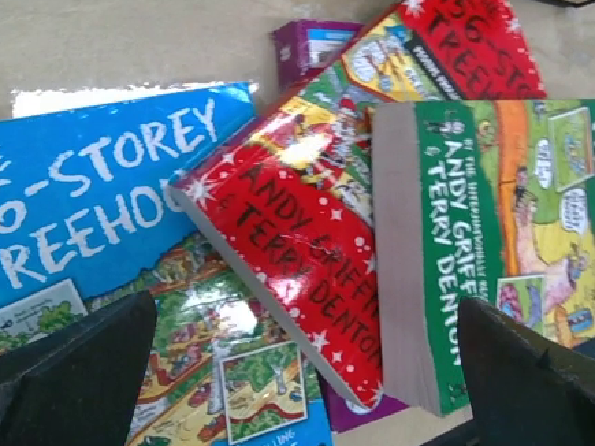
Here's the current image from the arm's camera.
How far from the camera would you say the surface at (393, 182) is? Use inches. 8.6 inches
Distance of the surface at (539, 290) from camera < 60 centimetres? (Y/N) Y
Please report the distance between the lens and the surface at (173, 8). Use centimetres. 23.7 centimetres
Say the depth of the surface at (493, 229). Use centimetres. 23.6 centimetres
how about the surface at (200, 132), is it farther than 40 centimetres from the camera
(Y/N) N
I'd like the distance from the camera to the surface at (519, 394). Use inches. 3.8 inches
